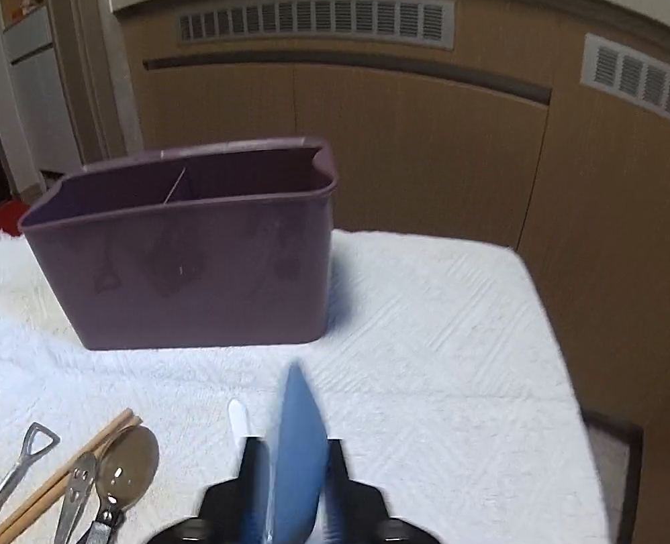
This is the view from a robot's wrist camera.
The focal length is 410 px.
**Question:** Depth of the spot at pixel (379, 207) from the viewer?
1. 77 cm 2. 189 cm 3. 121 cm
**Answer:** 1

**Question:** How much extra distance from the camera does the spot at pixel (348, 111) have compared with the spot at pixel (320, 149)?
1. 43 cm 2. 98 cm 3. 65 cm
**Answer:** 1

**Question:** the spot at pixel (556, 56) further from lens than the spot at pixel (198, 469)
1. No 2. Yes
**Answer:** 2

